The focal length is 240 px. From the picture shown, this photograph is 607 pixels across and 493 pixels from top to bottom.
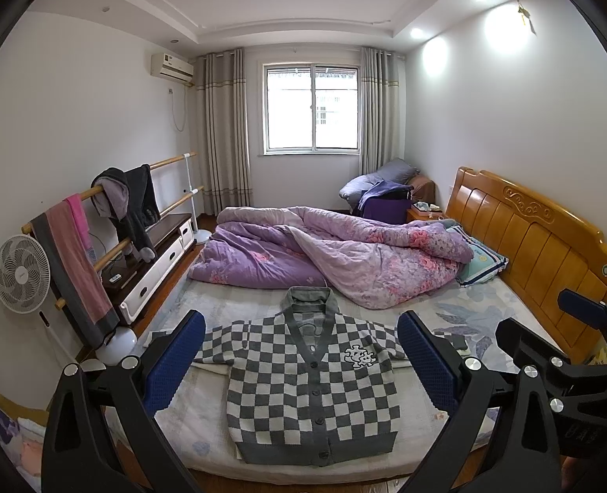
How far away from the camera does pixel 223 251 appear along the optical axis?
134.3cm

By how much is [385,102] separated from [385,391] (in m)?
3.382

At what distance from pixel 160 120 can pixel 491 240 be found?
338.1 centimetres

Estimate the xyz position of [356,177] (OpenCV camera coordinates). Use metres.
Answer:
(0.760, -0.983, 3.326)

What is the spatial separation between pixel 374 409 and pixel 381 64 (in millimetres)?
3680

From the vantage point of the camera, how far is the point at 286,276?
119.9 cm

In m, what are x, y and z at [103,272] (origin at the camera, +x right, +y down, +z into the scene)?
(-1.514, 0.198, 1.370)

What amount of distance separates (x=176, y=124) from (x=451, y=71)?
3274 millimetres

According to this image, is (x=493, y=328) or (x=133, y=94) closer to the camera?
(x=493, y=328)

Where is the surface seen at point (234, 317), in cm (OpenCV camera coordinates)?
(-30.5, 31.9, 101.9)

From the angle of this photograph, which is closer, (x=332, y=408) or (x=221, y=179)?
(x=332, y=408)

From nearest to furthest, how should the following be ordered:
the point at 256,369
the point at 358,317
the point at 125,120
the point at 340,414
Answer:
the point at 340,414, the point at 256,369, the point at 358,317, the point at 125,120

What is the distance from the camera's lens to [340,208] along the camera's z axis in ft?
11.436

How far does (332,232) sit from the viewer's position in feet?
5.175

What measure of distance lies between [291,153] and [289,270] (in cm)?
245.5

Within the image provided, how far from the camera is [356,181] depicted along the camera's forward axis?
298.2cm

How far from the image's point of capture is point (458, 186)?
5.816ft

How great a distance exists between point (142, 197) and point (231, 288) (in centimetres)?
117.3

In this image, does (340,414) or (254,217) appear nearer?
(340,414)

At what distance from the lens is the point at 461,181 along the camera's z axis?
172.3 cm

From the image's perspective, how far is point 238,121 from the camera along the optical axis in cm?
289.5

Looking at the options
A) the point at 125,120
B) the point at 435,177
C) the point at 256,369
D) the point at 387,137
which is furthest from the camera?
the point at 387,137

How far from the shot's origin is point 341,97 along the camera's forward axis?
2.954 metres
